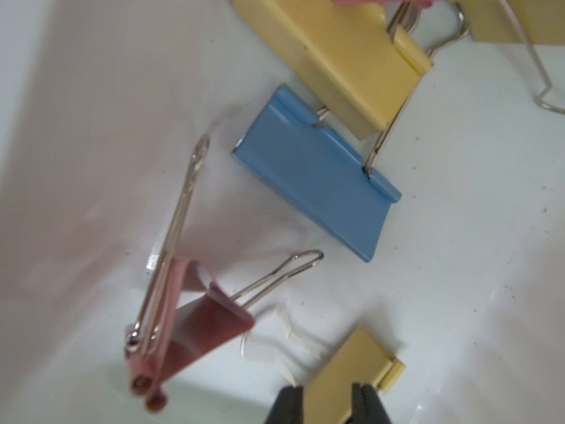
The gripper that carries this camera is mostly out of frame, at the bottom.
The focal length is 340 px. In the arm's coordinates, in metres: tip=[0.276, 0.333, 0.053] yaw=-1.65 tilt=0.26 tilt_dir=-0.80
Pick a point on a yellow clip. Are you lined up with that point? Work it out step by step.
Yellow clip: pixel (348, 372)
Spot straight below the gripper: (315, 322)
Gap right in the image ≈ 0.012 m
Gap up in the image ≈ -0.018 m
Image right, in the arm's axes = (cos(yaw), sin(yaw)) = (cos(-1.65), sin(-1.65)) = (-0.079, -0.997)
Image up, in the arm's axes = (-sin(yaw), cos(yaw)) = (0.997, -0.079)
Move = gap right × image right + gap up × image up = 0.012 × (-0.079, -0.997) + (-0.018) × (0.997, -0.079) = (-0.019, -0.011) m
Target = tip + move = (0.276, 0.333) + (-0.019, -0.011) = (0.257, 0.322) m
Distance to move = √((-0.019)² + (-0.011)²) = 0.022 m
Lined up (within 0.02 m)? 0.022 ≥ 0.02, so no
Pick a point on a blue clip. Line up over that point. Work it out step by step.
Blue clip: pixel (316, 172)
Spot straight below the gripper: (315, 322)
Gap right in the image ≈ -0.001 m
Gap up in the image ≈ 0.057 m
Image right, in the arm's axes = (cos(yaw), sin(yaw)) = (cos(-1.65), sin(-1.65)) = (-0.079, -0.997)
Image up, in the arm's axes = (-sin(yaw), cos(yaw)) = (0.997, -0.079)
Move = gap right × image right + gap up × image up = -0.001 × (-0.079, -0.997) + 0.057 × (0.997, -0.079) = (0.057, -0.004) m
Target = tip + move = (0.276, 0.333) + (0.057, -0.004) = (0.333, 0.329) m
Distance to move = √(0.057² + (-0.004)²) = 0.057 m
Lined up to begin with (within 0.02 m)? 0.057 ≥ 0.02, so no
